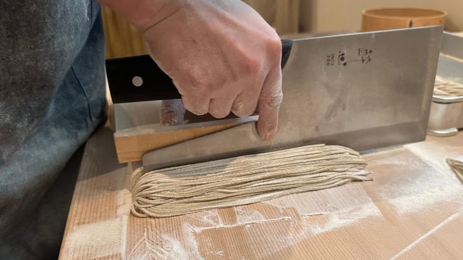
1. Teleop here, how wide is the knife handle so I can set the jaws (mm)? Roughly is fine. Say it as you would aloud.
forty-five millimetres
2. Looking at this photo, what's the depth of the small noodle bundle at pixel x=243, y=179 (mm)? Roughly is fine. Say it as you would aloud.
five hundred forty-two millimetres
3. Compute the real length of the small noodle bundle at pixel x=243, y=179. Answer in mm. Roughly is fine. Say it as you would aloud.
two hundred fifty millimetres
4. Which is nearer to us in this shot, the wooden container or the knife handle?
the knife handle
5. How long is the wooden container physically (mm)? Roughly is fine. Say it as you would aloud.
one hundred forty millimetres
6. real length of the knife handle (mm)? Roughly is fine. Say it as you would aloud.
one hundred eighty-one millimetres
